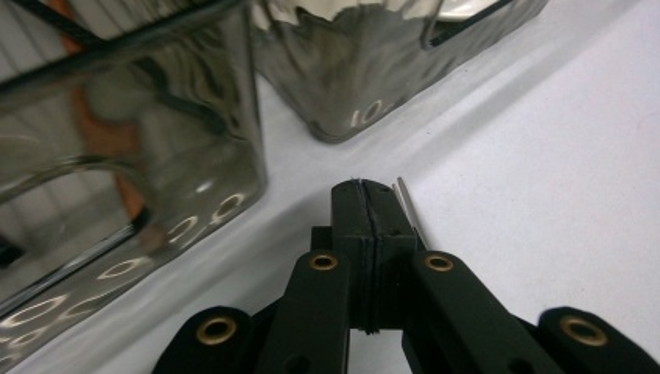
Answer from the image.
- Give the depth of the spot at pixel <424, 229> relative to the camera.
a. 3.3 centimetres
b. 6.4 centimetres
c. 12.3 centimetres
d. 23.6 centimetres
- c
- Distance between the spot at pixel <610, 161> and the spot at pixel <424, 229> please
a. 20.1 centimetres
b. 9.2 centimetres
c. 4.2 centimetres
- b
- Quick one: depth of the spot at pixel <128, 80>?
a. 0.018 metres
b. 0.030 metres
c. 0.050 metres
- c
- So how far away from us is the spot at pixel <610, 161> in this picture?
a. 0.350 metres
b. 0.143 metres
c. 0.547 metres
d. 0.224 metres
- b
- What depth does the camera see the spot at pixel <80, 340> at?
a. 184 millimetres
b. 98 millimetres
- b
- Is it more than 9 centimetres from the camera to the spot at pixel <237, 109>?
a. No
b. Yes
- a
